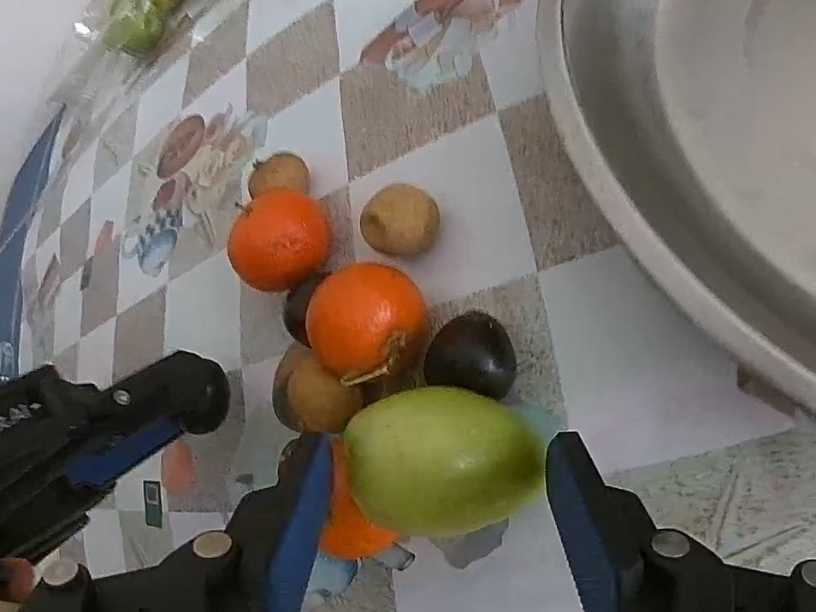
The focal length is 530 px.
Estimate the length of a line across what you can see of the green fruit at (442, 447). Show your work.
True span ≈ 3.5 cm
Endpoints: (433, 386), (455, 535)
Span in pixels = √((455 − 433)² + (535 − 386)²) = 151 px
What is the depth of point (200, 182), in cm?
26.6
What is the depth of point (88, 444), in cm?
12.2
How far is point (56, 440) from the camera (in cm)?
10.0
